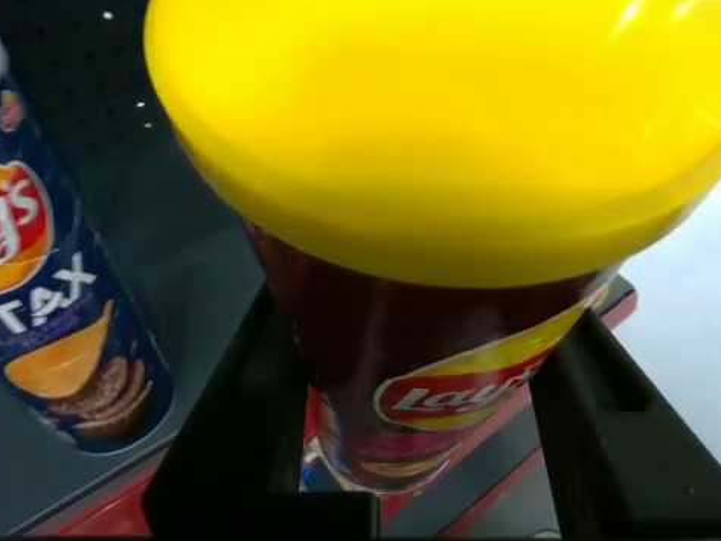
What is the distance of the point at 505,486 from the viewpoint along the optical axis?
1.071 metres

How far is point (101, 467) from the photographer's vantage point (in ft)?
0.871

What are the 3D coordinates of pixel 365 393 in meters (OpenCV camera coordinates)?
(0.001, 0.020, 0.079)

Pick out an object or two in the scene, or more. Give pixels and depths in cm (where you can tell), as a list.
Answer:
- smooth yellow plastic lid (453, 121)
- maroon can (421, 409): 8.1 cm

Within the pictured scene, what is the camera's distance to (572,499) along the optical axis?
0.083m

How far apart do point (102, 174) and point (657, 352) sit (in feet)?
4.642

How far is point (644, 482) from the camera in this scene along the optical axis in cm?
6.7

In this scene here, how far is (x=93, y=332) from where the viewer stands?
204 millimetres

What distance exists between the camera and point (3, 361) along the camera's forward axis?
7.48 inches

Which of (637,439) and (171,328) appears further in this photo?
(171,328)

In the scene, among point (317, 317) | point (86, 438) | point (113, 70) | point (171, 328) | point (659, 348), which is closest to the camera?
point (317, 317)

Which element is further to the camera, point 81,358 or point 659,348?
point 659,348

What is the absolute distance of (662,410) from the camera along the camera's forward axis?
7.6 centimetres

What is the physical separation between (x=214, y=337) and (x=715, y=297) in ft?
5.196

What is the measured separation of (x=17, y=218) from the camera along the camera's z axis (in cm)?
15.6

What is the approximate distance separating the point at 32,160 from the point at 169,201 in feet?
0.847

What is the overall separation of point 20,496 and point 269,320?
0.252 m

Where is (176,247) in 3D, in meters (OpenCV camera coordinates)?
(-0.136, -0.017, 0.374)
